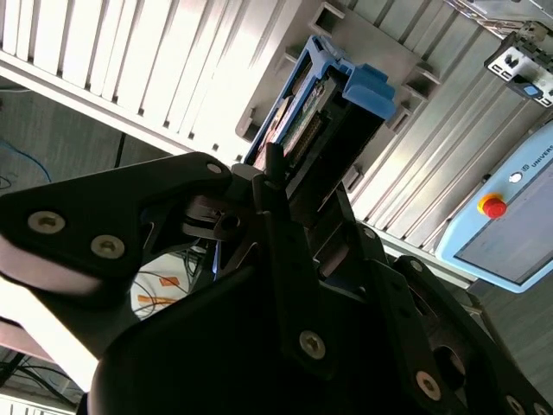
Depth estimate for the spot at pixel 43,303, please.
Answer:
0.067 metres
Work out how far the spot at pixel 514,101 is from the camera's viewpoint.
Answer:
0.473 metres
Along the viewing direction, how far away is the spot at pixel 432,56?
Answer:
0.447 metres
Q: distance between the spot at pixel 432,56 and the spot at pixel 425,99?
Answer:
0.066 metres
